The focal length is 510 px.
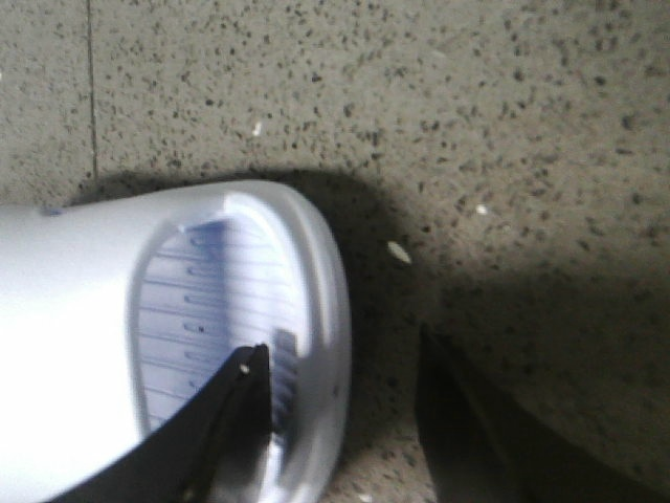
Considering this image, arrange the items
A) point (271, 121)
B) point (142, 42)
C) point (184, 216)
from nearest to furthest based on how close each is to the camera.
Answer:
point (184, 216) → point (271, 121) → point (142, 42)

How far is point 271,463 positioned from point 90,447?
2.04 inches

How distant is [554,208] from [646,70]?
0.032m

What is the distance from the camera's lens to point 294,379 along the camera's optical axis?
0.363 feet

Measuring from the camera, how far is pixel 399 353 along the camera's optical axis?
134 mm

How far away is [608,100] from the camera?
0.357ft

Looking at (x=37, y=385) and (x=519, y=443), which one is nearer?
(x=519, y=443)

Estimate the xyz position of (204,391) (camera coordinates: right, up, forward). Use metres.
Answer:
(-0.022, -0.027, 0.091)

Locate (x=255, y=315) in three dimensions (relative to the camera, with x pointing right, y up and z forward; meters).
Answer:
(-0.018, -0.019, 0.126)

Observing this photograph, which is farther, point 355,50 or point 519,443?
point 355,50

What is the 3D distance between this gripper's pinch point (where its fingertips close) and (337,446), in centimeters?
1.5

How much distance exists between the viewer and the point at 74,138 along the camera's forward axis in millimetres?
207

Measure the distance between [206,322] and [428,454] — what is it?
64 millimetres

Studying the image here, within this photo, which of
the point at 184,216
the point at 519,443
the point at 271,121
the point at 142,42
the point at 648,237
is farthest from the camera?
the point at 142,42

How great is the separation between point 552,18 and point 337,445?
0.106m

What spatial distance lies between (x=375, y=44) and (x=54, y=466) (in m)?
0.142

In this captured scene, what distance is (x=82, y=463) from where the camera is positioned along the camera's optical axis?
0.137m

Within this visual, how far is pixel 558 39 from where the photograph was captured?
113 mm

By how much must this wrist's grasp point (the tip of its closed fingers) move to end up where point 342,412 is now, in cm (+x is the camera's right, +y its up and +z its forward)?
(0.0, -0.7, 0.0)

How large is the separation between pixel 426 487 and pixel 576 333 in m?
0.054

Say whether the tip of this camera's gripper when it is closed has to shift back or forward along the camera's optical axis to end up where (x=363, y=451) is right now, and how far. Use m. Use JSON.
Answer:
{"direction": "forward", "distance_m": 0.024}

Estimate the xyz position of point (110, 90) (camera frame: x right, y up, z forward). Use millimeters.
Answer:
(-83, 56, 195)

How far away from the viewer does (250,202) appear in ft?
0.406

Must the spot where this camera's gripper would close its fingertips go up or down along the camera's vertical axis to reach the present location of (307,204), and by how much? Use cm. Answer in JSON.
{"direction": "up", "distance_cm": 4.0}

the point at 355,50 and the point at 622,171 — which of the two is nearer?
the point at 622,171

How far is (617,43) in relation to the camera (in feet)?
0.353

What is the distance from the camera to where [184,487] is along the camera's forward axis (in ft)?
0.211
